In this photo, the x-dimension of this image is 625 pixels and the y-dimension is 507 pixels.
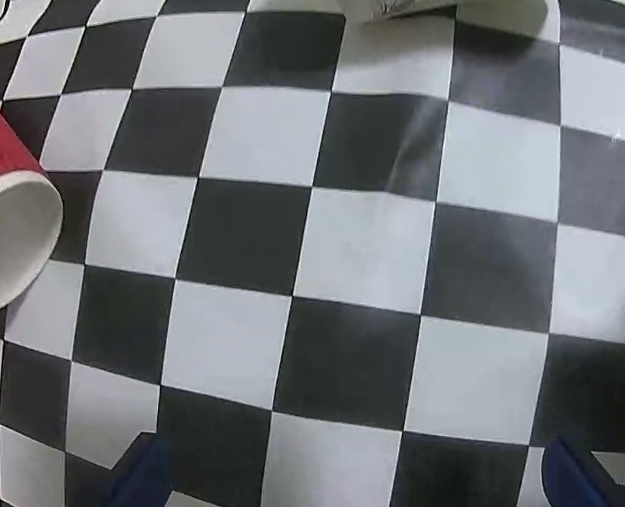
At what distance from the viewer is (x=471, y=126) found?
0.171 m

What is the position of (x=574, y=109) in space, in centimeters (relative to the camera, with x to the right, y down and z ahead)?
(10.5, -6.2, 16.6)

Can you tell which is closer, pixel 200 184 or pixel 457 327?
pixel 457 327

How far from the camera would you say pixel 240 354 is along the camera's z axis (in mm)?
166

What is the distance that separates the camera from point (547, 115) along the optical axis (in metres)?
0.167

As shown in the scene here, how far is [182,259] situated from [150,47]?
0.110 metres

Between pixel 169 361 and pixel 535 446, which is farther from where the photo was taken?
pixel 169 361

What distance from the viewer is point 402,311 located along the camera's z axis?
0.160 metres

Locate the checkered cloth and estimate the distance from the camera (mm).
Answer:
[353, 256], 167 mm

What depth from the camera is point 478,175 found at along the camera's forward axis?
16.6cm

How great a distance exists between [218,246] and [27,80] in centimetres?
16.4

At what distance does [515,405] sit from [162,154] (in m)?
0.169

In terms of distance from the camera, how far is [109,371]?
0.173 meters

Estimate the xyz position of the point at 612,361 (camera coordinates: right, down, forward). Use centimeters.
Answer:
(10.9, 3.7, 14.3)

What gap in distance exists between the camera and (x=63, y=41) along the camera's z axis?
219mm

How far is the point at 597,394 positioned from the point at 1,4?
41.0cm

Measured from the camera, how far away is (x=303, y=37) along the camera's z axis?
19.2 cm
